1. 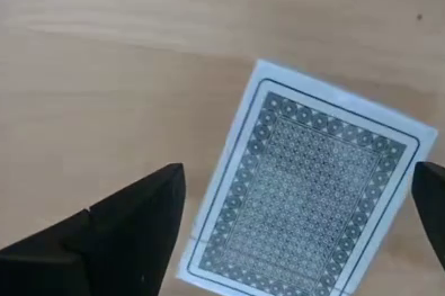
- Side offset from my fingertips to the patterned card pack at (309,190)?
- 0.6 centimetres right.
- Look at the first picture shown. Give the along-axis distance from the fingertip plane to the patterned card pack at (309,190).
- Approximately 2.0 centimetres.
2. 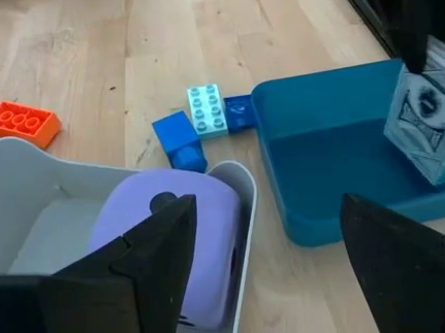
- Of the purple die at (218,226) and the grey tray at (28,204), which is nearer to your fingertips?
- The purple die.
